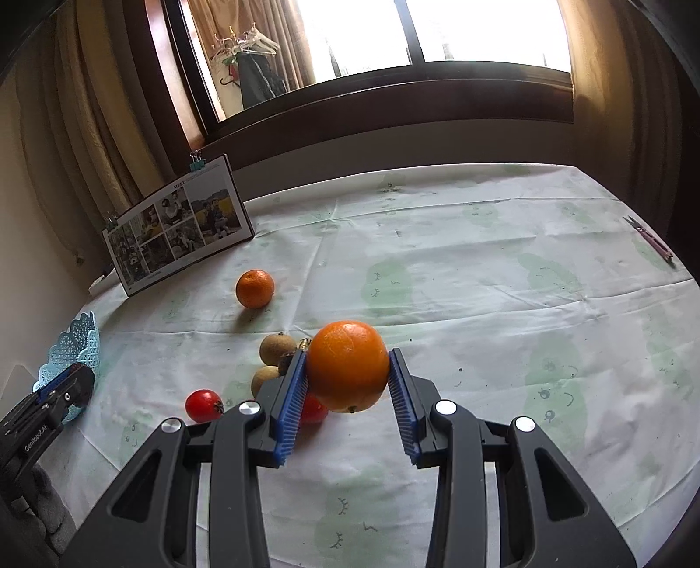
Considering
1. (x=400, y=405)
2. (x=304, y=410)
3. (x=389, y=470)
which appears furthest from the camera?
(x=304, y=410)

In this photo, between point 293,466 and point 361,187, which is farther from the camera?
point 361,187

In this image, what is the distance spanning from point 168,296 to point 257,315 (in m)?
0.20

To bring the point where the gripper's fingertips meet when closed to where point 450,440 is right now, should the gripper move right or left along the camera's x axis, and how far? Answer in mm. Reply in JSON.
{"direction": "right", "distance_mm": 27}

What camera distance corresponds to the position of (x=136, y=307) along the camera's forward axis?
350 mm

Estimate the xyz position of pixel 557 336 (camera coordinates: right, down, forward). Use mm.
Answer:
(150, 34, 147)

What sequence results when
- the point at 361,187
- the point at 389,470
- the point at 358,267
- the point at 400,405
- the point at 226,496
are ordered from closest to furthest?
1. the point at 226,496
2. the point at 400,405
3. the point at 389,470
4. the point at 358,267
5. the point at 361,187

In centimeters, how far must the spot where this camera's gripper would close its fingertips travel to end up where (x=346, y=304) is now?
10.5

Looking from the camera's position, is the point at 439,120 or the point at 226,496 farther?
the point at 439,120

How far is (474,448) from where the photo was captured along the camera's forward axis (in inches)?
2.18

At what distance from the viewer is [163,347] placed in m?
0.25

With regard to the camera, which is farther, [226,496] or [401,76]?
[401,76]

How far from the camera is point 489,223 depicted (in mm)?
267

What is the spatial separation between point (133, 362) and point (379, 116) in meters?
0.72

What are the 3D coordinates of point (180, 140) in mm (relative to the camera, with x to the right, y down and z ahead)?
(-546, -482, 654)

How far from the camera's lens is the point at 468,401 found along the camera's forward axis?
0.457ft

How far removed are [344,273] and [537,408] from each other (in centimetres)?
20.6

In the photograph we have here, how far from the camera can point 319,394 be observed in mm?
106

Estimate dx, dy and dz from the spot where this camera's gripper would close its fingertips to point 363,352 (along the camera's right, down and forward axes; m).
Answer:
(0.005, -0.011, -0.025)

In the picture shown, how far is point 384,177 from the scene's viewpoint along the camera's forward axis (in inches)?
15.80

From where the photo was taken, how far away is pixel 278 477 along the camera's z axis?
131mm

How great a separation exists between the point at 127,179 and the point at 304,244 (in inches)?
31.50

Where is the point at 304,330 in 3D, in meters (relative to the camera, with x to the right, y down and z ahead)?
(-0.036, 0.035, 0.221)

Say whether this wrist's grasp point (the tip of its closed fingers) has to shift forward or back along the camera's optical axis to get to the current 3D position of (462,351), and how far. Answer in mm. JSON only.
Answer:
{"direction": "forward", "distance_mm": 38}

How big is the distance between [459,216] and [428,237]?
58 millimetres

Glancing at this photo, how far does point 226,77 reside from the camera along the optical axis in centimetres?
122.3

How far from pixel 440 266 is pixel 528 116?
646 millimetres
